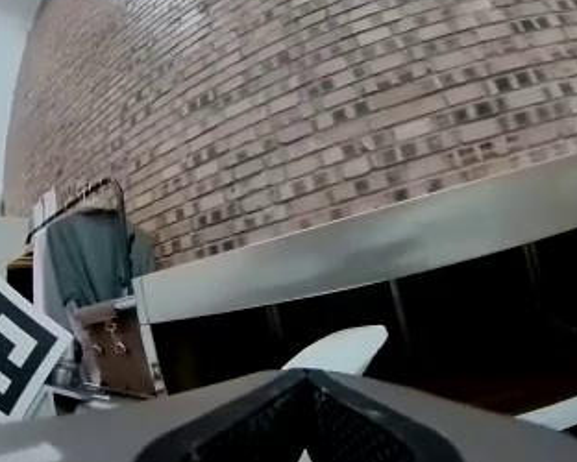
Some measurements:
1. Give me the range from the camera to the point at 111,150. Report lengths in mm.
Approximately 1318 mm.
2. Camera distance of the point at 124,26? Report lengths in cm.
Depth: 139.2 cm.
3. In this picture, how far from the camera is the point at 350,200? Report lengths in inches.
The camera is 32.3 in from the point at 350,200.
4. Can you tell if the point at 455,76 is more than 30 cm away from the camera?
yes
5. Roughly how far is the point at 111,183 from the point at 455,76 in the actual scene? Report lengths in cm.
Close to 124.4 cm.
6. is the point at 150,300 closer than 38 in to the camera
yes
